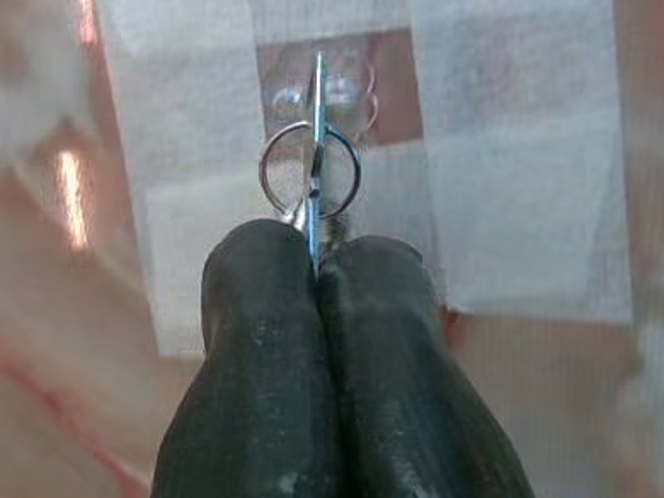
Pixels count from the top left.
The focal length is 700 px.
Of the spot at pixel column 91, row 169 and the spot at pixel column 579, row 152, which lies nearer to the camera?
spot at pixel column 579, row 152
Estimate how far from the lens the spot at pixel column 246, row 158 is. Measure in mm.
137
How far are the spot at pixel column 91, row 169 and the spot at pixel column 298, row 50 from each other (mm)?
54
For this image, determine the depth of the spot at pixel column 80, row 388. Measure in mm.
170
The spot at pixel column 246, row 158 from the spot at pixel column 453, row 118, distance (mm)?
41
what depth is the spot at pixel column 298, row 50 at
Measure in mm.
128
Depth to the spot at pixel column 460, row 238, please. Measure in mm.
133
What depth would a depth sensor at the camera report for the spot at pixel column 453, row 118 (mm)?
127
